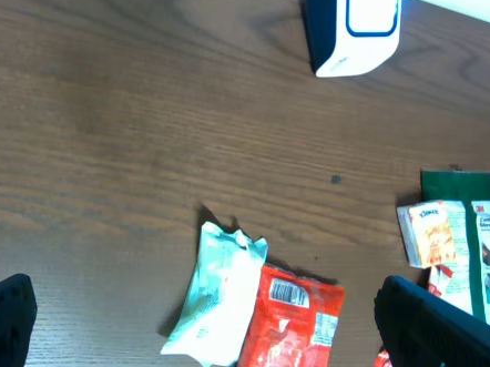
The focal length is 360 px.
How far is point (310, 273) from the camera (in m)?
0.407
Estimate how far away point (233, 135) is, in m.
0.398
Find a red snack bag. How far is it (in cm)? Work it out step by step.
Location: (299, 302)
Endpoints: (252, 315), (333, 336)
Size in pixels = √((333 − 252)² + (336 − 315)²) = 84 px
Actual size ≈ 9.0 cm
Depth = focal length × actual size / size in pixels = 360 × 9.0 / 84 = 38.6 cm
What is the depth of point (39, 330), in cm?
31.6
